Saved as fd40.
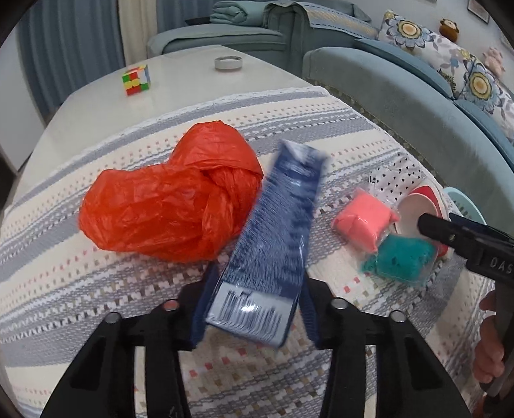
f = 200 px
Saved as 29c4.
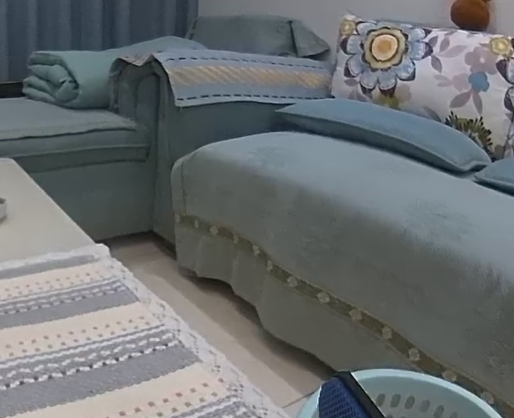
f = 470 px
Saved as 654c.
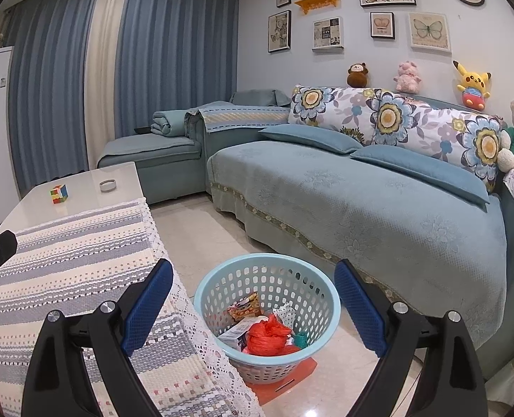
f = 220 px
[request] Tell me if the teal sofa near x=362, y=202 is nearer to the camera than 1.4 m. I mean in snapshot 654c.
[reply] Yes
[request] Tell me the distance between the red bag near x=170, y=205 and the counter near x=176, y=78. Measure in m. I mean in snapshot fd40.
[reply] Around 0.437 m.
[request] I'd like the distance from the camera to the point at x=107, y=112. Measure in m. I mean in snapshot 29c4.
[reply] Maybe 1.550 m.
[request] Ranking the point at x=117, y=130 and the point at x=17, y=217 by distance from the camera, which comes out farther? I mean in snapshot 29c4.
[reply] Farther: the point at x=117, y=130
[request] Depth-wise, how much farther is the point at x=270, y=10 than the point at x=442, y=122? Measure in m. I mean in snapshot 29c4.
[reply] About 0.908 m further away.
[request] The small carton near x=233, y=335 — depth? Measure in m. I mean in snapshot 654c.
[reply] 0.422 m from the camera.
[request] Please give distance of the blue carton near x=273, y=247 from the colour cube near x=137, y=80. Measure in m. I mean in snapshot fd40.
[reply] They're about 0.468 m apart.
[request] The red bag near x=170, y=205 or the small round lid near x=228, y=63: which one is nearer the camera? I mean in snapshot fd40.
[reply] It looks like the red bag is nearer.
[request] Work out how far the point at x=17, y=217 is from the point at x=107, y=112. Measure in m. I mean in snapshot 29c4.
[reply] Roughly 0.921 m in a straight line.
